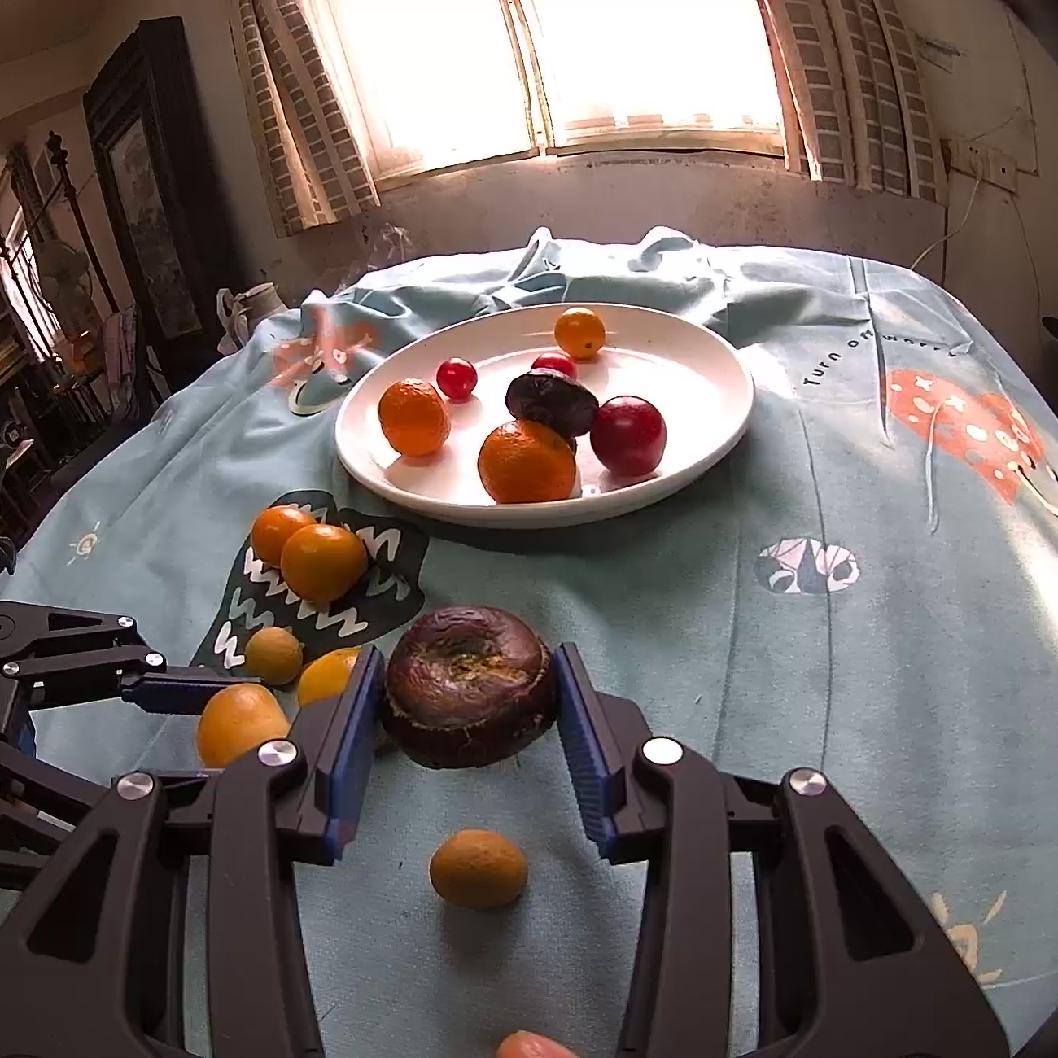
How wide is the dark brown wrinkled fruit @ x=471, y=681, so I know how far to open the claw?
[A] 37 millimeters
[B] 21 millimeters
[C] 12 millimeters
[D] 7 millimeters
A

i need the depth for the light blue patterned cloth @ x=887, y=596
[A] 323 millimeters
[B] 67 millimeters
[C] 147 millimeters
C

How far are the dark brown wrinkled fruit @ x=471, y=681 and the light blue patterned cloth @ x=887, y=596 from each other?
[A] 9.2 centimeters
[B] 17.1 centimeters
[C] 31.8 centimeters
B

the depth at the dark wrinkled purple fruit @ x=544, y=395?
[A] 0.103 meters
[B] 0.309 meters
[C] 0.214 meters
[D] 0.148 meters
C

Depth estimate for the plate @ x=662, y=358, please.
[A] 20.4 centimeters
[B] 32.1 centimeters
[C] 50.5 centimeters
B

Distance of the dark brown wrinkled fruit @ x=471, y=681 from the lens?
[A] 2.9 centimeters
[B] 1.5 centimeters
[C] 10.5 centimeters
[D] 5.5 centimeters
C

